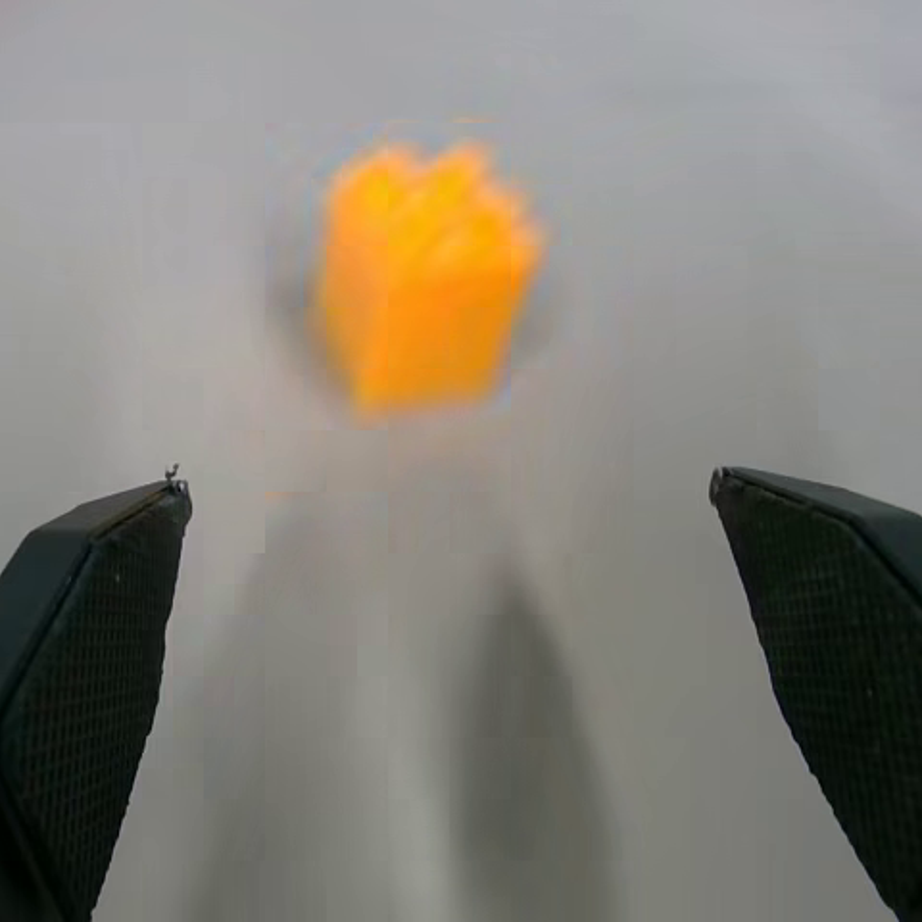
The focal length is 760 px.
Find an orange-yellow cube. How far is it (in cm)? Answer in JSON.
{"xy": [433, 250], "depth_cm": 13.9}
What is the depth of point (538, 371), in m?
0.182
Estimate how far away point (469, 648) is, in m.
0.137
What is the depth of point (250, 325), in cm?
17.8
